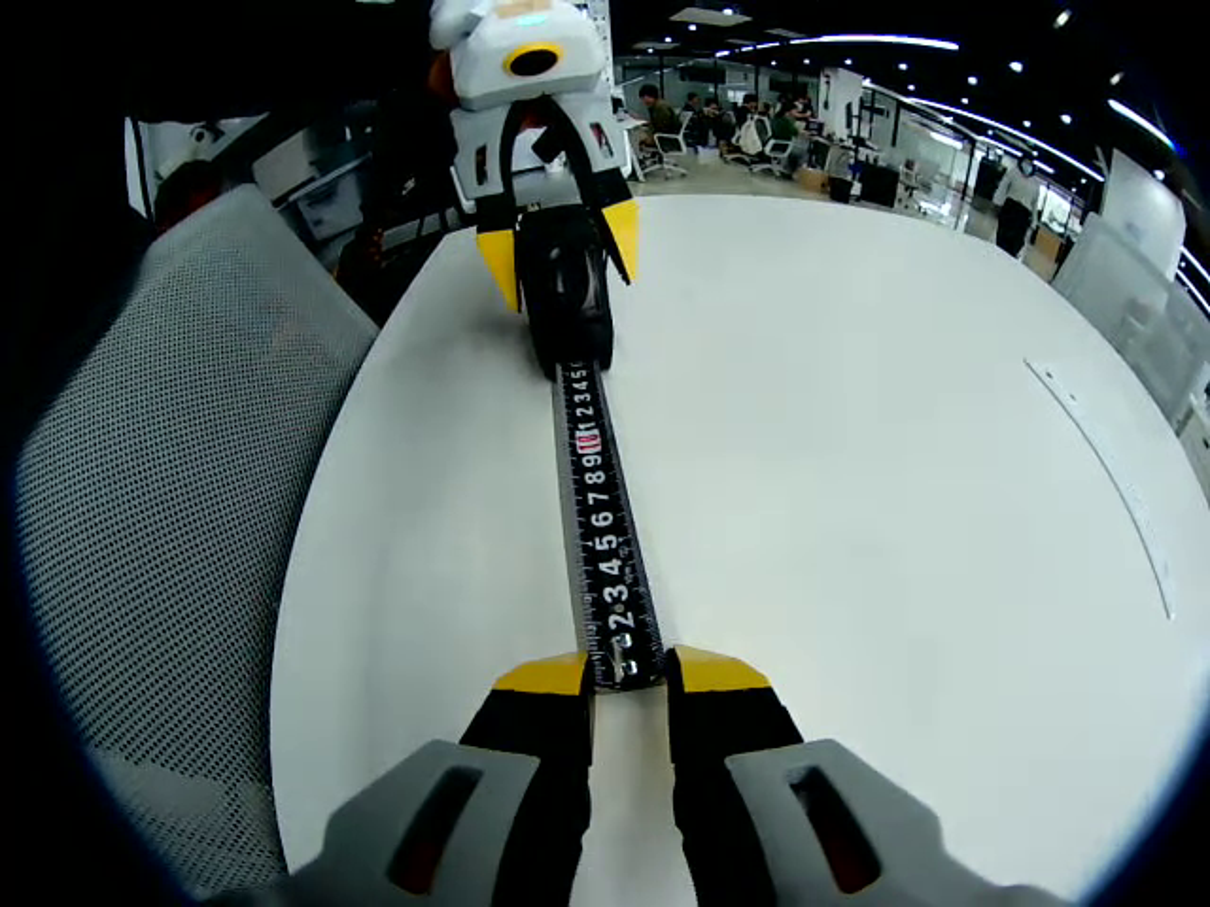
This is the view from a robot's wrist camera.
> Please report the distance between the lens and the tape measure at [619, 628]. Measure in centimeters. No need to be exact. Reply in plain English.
The range from the camera to the tape measure at [619, 628] is 12 cm.
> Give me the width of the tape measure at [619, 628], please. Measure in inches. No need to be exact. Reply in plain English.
The width of the tape measure at [619, 628] is 1 in.
